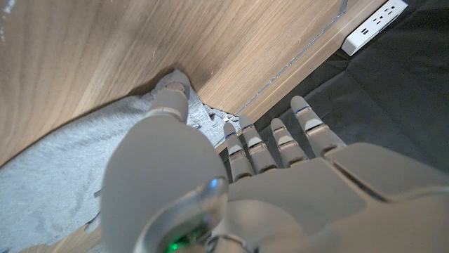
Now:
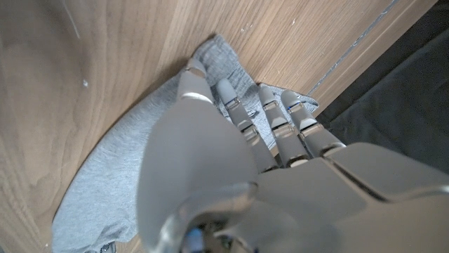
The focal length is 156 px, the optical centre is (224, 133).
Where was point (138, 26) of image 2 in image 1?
[56, 82]
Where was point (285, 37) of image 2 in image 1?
[207, 81]
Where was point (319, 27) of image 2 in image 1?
[235, 74]
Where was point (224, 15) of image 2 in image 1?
[144, 72]
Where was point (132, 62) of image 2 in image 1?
[49, 105]
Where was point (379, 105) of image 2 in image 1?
[290, 124]
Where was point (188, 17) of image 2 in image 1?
[109, 75]
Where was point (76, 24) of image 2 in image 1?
out of view
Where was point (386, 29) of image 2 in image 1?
[294, 73]
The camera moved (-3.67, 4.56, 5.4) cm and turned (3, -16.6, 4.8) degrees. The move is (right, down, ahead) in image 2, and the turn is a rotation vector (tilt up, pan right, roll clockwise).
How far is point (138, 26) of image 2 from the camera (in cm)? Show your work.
Same point in image 1: (56, 82)
Lens distortion: small, but non-square pixels can throw off triangulation
Depth ≈ 10.3 cm
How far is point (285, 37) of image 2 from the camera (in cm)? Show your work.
Same point in image 1: (207, 81)
Lens distortion: small, but non-square pixels can throw off triangulation
Depth ≈ 18.9 cm
